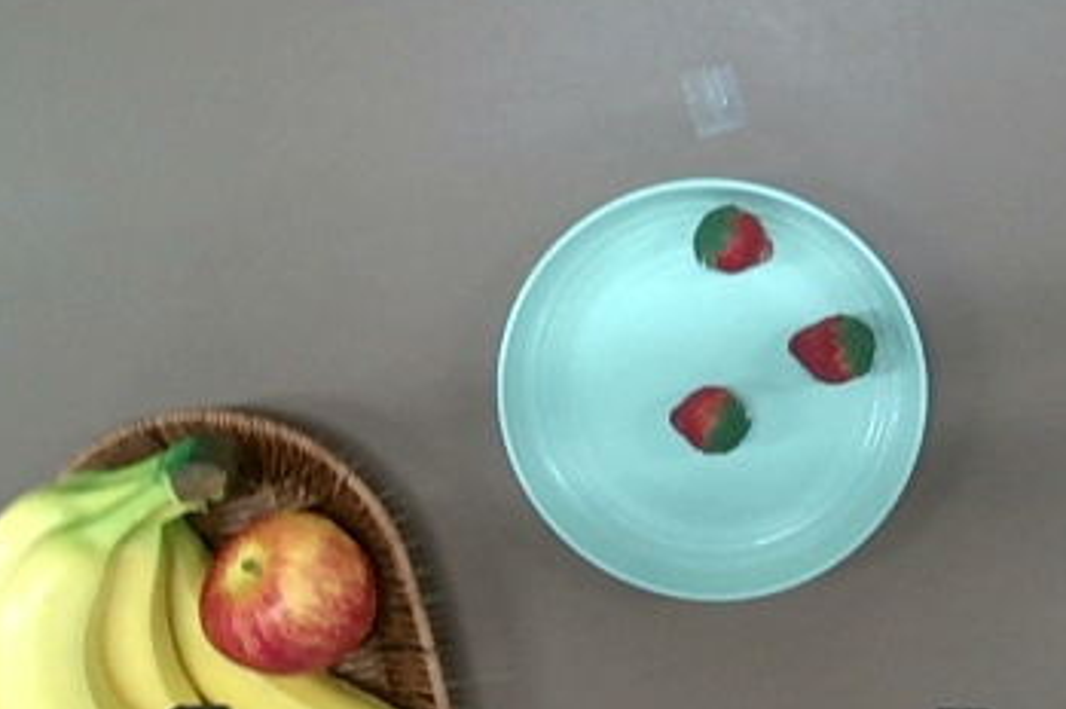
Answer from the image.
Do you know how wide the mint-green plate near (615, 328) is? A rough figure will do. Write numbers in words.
One hundred ninety-six millimetres
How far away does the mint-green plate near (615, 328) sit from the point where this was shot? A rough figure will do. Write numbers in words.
Five hundred sixty-three millimetres
